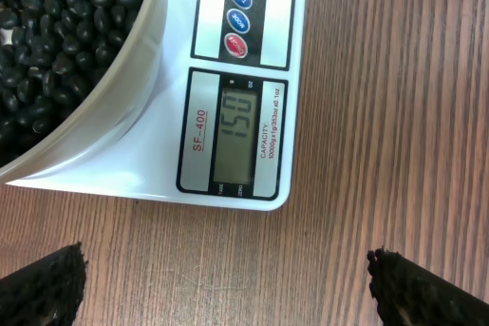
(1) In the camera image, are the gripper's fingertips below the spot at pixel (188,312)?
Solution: no
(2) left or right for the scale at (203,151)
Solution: left
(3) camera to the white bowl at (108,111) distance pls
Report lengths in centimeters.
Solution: 10.2 cm
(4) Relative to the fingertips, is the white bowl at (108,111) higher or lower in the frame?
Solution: higher
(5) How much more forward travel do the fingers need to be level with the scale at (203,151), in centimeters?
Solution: 8.0 cm
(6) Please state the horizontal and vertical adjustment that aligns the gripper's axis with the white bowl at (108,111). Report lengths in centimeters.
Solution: left by 4.1 cm and up by 4.1 cm
